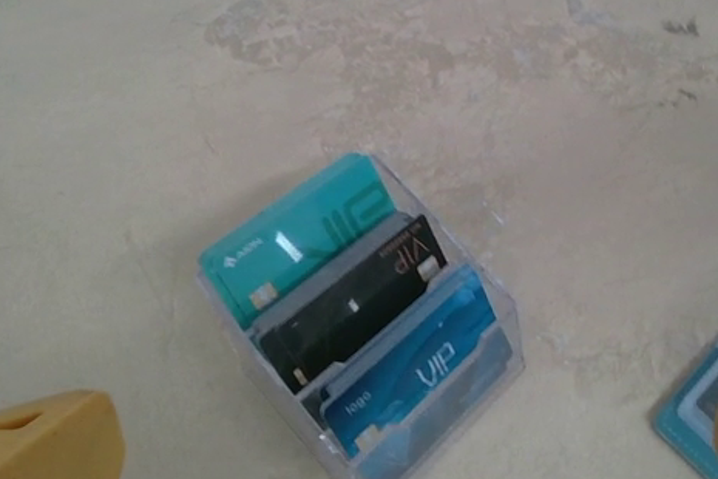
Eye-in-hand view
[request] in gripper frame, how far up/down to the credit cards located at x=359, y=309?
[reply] 91 millimeters down
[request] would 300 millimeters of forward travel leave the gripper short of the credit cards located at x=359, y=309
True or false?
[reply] false
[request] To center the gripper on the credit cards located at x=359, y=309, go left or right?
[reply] left
